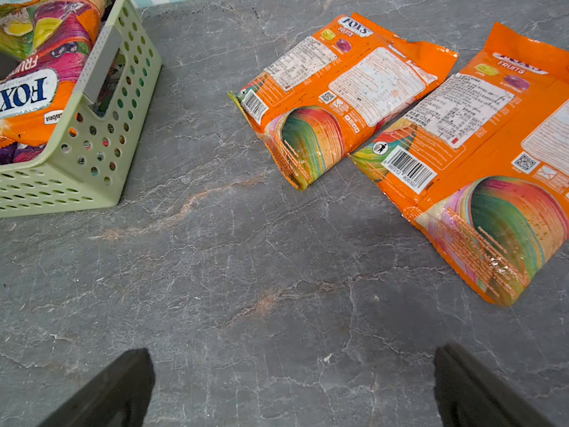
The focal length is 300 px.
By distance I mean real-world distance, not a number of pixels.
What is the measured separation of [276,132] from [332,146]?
5.2 centimetres

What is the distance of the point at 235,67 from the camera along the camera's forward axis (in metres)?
0.34

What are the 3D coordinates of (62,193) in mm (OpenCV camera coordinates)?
(-198, -17, 274)

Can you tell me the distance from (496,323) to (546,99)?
0.499 feet

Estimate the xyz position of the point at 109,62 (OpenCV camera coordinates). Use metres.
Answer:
(-0.160, -0.129, 0.275)

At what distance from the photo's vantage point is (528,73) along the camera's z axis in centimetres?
22.4

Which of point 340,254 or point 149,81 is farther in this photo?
point 149,81

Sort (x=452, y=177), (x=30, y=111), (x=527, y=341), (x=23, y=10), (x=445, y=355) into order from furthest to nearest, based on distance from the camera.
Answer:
(x=23, y=10) > (x=30, y=111) > (x=452, y=177) > (x=527, y=341) > (x=445, y=355)

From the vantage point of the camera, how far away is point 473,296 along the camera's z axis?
7.59 inches

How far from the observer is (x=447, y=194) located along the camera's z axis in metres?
0.20

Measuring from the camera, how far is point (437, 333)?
190 millimetres

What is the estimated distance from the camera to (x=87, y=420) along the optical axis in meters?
0.07

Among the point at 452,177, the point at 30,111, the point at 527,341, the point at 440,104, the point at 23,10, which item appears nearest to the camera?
the point at 527,341

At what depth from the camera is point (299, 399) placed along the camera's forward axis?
0.20 metres

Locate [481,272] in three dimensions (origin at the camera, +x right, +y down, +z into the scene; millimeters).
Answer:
(124, 34, 189)

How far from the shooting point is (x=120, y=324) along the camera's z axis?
249mm

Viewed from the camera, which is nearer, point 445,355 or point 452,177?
point 445,355

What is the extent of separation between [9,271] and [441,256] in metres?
0.39

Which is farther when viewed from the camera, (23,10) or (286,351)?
(23,10)

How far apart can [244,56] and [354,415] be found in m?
0.34

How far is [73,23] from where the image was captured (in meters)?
0.28

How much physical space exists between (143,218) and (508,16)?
0.39 metres

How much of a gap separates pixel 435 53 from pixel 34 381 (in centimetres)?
41.4
